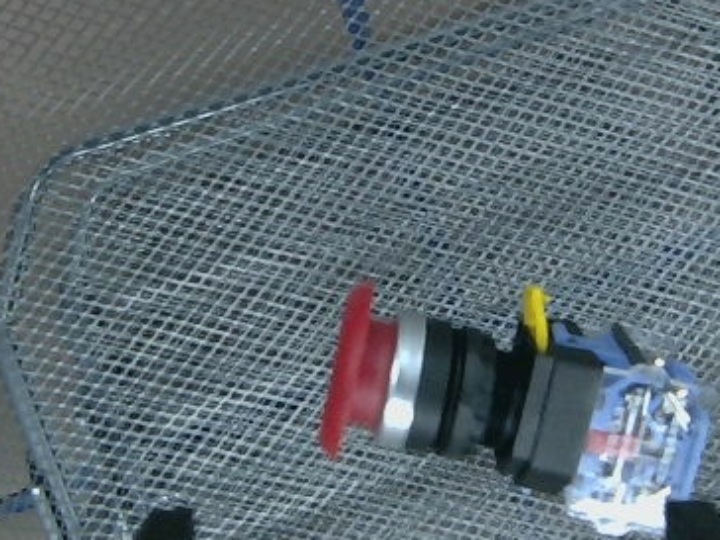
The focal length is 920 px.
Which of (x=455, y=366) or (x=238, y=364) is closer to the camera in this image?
(x=455, y=366)

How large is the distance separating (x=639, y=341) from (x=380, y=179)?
0.394ft

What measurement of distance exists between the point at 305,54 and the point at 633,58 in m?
0.13

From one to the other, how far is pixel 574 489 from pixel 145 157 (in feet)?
0.69

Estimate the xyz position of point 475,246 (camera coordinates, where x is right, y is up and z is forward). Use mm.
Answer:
(45, 9, 355)

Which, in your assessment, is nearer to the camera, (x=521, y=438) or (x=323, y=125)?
(x=521, y=438)

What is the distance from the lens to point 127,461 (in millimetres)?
362

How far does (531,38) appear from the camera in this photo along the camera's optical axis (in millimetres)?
365

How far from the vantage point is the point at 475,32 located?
1.199 feet

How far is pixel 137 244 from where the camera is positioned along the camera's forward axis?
1.181 feet

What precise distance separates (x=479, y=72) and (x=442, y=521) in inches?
6.97

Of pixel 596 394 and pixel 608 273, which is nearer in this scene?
pixel 596 394

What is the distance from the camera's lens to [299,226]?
1.168ft

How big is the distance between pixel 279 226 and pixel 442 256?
0.209 ft

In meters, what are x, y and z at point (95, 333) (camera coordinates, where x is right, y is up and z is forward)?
(-0.103, -0.025, 0.362)

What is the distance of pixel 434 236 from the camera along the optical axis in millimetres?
355

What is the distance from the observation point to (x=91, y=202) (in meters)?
0.36

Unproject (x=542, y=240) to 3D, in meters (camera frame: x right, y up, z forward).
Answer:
(0.071, 0.012, 0.357)

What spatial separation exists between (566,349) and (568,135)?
14.1cm

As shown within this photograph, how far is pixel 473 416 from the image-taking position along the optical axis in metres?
0.24

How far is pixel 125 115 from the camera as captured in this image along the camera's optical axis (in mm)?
362
